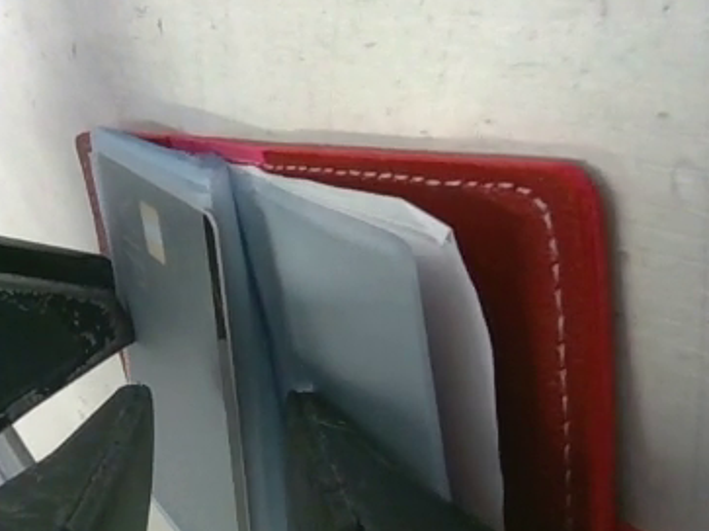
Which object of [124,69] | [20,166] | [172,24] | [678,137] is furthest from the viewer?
[20,166]

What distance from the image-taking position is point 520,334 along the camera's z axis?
10.0cm

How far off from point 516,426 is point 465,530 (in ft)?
0.077

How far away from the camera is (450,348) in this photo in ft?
0.342

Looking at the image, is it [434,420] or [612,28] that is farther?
[434,420]

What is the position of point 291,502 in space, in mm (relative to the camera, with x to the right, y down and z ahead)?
(-10, 37, 129)

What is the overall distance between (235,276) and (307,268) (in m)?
0.019

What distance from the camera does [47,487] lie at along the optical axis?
9.1 cm

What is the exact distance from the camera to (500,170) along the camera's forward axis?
95mm

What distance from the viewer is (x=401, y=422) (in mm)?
116

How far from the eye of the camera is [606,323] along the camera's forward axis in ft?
0.298

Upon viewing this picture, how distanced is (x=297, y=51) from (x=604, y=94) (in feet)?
0.172

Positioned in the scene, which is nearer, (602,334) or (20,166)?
(602,334)

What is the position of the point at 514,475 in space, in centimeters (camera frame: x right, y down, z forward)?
(2.0, 2.6, 10.8)

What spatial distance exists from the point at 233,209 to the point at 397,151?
0.125 feet

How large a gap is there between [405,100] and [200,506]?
0.105m

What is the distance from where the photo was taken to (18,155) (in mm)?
284

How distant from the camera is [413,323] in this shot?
10.7cm

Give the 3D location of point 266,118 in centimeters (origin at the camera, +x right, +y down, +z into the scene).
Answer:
(-1.4, -2.4, 13.7)

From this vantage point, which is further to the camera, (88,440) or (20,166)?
(20,166)

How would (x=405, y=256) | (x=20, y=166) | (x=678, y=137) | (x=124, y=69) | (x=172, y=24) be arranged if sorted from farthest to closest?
(x=20, y=166)
(x=124, y=69)
(x=172, y=24)
(x=405, y=256)
(x=678, y=137)

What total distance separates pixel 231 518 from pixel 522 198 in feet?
0.314

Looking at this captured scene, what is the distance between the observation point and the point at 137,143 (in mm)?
162
